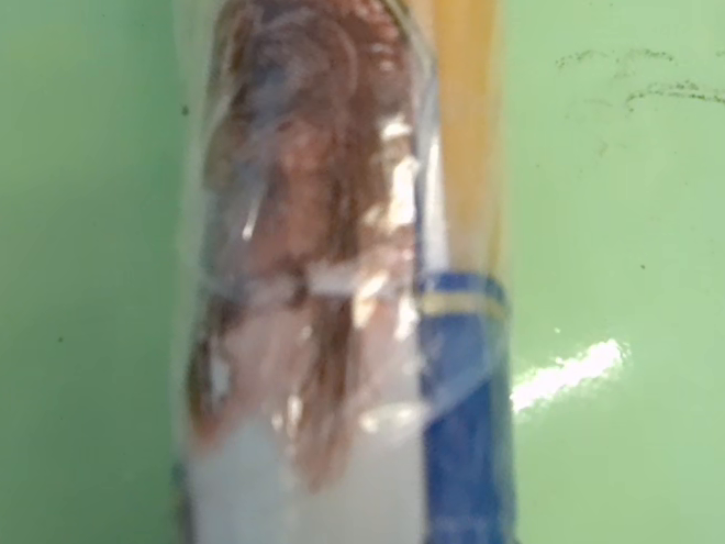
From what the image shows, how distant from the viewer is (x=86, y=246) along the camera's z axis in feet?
0.38

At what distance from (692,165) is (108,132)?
0.411 feet

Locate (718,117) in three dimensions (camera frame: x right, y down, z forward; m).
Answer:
(0.083, -0.035, 0.174)

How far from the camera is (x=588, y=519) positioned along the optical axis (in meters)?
0.14

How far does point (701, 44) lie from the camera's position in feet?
0.58

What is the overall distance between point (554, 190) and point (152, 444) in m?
0.09

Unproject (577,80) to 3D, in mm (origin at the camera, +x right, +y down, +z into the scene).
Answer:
(47, -40, 160)

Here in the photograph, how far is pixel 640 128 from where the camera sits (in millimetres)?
164

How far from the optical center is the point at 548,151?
0.503ft

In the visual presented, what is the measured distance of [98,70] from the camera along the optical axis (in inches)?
4.72

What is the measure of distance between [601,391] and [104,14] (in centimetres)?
11.1

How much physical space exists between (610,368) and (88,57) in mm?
109

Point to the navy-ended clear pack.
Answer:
(346,135)

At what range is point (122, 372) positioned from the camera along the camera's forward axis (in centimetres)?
11.4

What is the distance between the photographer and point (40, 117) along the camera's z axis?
115 millimetres
